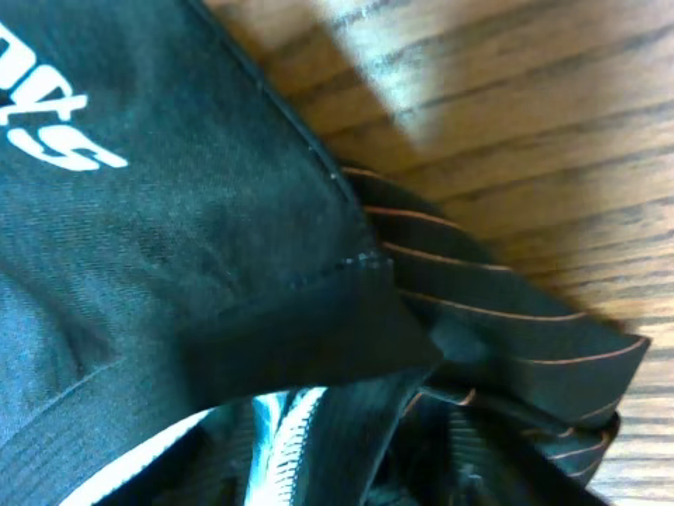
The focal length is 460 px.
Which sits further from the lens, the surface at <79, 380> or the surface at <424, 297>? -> the surface at <79, 380>
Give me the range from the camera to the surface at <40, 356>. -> roughly 11.7 centimetres
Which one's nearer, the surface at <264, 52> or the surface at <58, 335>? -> the surface at <264, 52>
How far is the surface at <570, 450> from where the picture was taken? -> roughly 9.0 centimetres
